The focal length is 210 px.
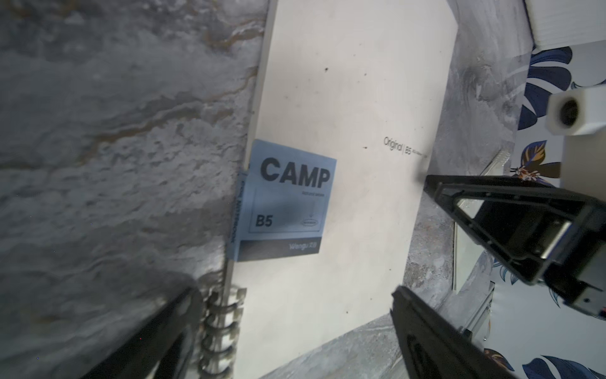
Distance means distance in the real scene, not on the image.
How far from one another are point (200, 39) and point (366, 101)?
0.100m

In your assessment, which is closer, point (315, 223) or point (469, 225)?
point (315, 223)

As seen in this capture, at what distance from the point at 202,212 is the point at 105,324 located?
49 millimetres

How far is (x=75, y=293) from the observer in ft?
0.235

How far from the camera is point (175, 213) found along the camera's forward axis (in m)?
0.085

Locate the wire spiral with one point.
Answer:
(223, 321)

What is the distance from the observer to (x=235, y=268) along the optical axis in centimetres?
10.4

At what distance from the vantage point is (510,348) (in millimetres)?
548

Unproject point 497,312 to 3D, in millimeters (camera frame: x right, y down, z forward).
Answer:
(527, 332, 562)

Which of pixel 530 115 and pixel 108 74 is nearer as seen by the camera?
pixel 108 74

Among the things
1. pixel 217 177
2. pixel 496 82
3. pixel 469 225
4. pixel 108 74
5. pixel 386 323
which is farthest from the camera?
pixel 496 82

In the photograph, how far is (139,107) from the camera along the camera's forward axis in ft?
0.242

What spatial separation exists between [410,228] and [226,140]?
0.640ft

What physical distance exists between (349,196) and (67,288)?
13.6cm

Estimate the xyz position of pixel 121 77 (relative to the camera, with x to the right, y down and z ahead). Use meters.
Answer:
(-0.058, -0.031, 0.070)

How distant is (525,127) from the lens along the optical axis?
49.3 cm

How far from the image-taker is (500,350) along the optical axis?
564 millimetres

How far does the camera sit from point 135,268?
80 millimetres
